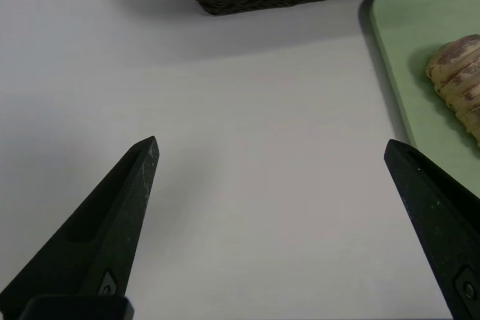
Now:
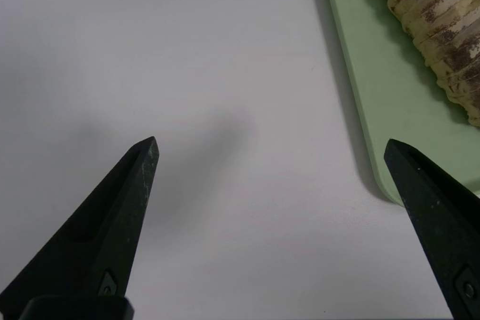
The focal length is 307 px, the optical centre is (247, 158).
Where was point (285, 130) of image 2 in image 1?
[360, 174]
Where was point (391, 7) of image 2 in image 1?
[437, 90]
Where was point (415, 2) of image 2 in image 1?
[456, 87]
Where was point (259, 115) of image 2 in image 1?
[340, 162]
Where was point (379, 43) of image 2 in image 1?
[429, 114]
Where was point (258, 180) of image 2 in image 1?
[339, 212]
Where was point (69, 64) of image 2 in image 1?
[205, 119]
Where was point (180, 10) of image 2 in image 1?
[284, 87]
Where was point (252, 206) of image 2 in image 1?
[335, 232]
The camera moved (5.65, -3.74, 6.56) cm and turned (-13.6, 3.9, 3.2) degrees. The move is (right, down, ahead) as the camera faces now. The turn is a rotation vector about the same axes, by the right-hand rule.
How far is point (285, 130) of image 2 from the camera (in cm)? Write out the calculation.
Same point in image 1: (360, 174)
Lens distortion: small
Corrected for the turn = (360, 174) rotated by (13.6, -3.9, -3.2) degrees = (337, 95)
Shift in x = 337 - 285 = 52 px
Pixels from centre = 337 - 247 = 90 px
Depth = (focal length × move right - pixels from centre × move ahead) / shift = (307 × 5.65 - 90 × 6.56) / 52 = (1734.55 - 590.4) / 52 = 1144.15 / 52 = 22.0 cm
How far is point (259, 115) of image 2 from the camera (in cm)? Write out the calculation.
Same point in image 1: (340, 162)
Lens distortion: small
Corrected for the turn = (340, 162) rotated by (13.6, -3.9, -3.2) degrees = (318, 84)
Shift in x = 318 - 259 = 59 px
Pixels from centre = 318 - 247 = 71 px
Depth = (focal length × move right - pixels from centre × move ahead) / shift = (307 × 5.65 - 71 × 6.56) / 59 = (1734.55 - 465.76) / 59 = 1268.79 / 59 = 21.5 cm
